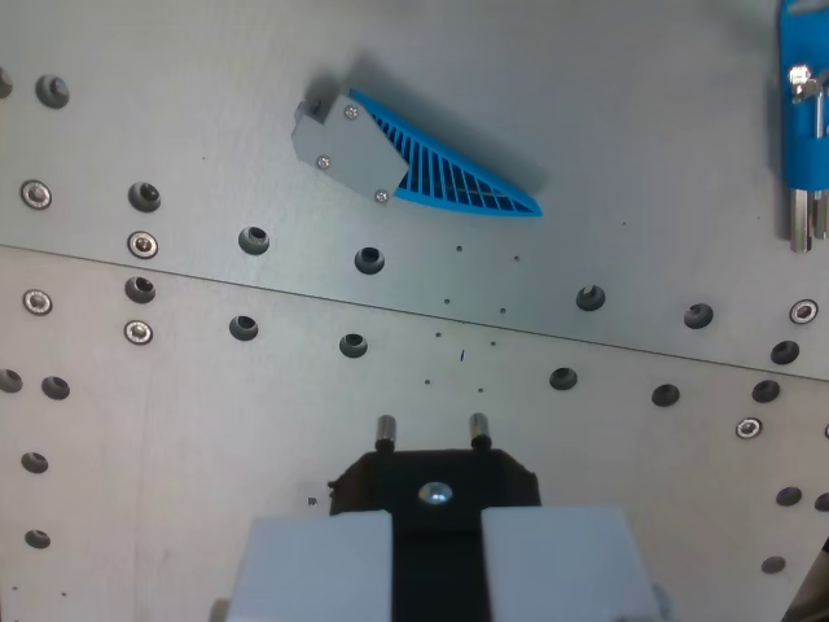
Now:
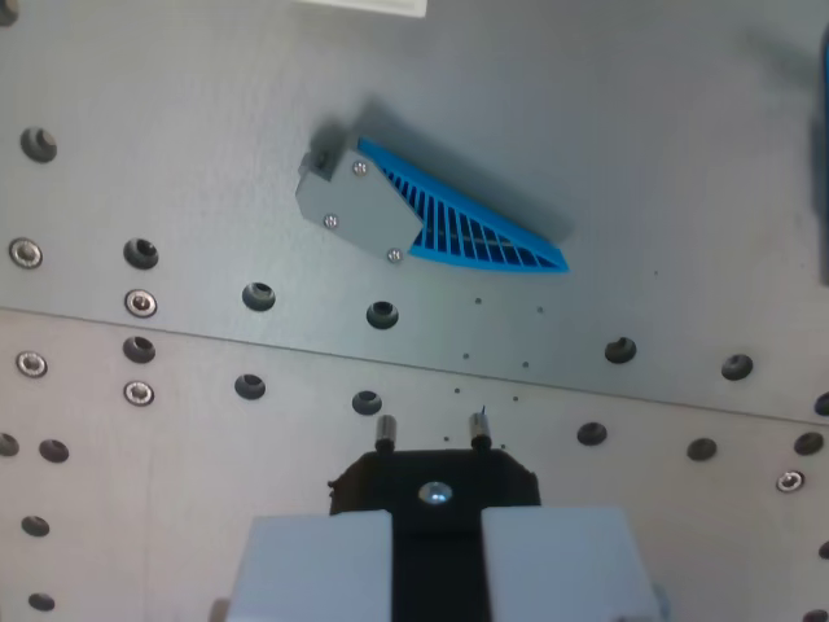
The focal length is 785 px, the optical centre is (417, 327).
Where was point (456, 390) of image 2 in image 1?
[437, 334]
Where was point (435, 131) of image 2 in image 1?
[421, 84]
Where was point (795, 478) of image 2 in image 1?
[754, 425]
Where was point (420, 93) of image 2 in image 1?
[407, 48]
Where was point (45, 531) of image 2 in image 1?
[44, 468]
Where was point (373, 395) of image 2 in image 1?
[360, 339]
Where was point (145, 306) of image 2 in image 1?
[147, 248]
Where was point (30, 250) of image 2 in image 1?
[40, 192]
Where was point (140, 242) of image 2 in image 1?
[144, 187]
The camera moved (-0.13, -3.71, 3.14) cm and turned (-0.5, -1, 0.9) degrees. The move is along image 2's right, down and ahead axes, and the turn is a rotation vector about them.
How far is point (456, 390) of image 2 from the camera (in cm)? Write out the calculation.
In image 1: (437, 334)
Lens distortion: small
With the camera's turn undone = (437, 334) rotated by (0.5, 1, -0.9) degrees = (451, 327)
Shift in y = 327 - 390 = -63 px
Pixels from centre = 327 - 327 = 0 px
Depth = (focal length * move down - pixels from centre * move ahead) / shift = (785 * (-3.71) - 0 * 3.14) / (-63) = (-2912.35 - 0) / (-63) = -2912.35 / (-63) = 46.2 cm
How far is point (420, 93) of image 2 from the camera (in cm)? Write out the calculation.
In image 1: (407, 48)
Lens distortion: small
With the camera's turn undone = (407, 48) rotated by (0.5, 1, -0.9) degrees = (416, 40)
Shift in y = 40 - 93 = -53 px
Pixels from centre = 40 - 327 = -287 px
Depth = (focal length * move down - pixels from centre * move ahead) / shift = (785 * (-3.71) - (-287) * 3.14) / (-53) = (-2912.35 - (-901.18)) / (-53) = -2011.17 / (-53) = 37.9 cm
